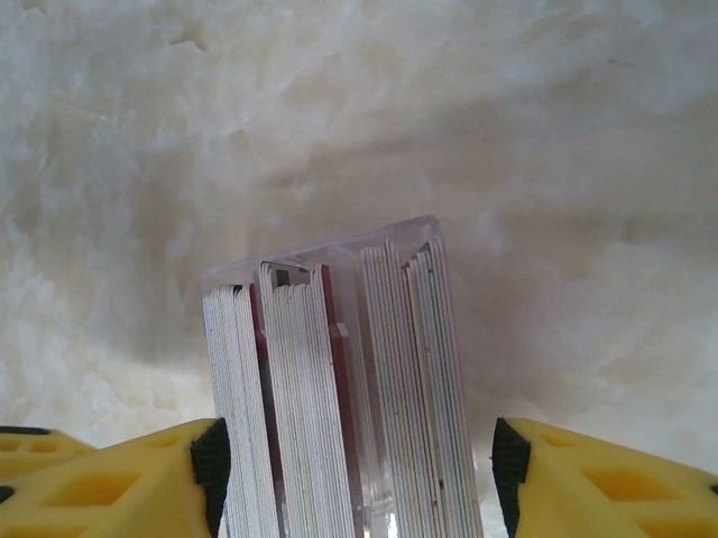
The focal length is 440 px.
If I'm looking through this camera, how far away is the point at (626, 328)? About 0.139 m
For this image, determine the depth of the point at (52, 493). About 0.064 m
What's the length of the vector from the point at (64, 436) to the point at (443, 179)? About 0.184 m
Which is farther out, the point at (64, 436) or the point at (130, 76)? The point at (130, 76)
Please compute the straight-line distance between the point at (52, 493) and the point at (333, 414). About 0.060 m
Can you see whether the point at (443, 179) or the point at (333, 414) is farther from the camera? The point at (443, 179)
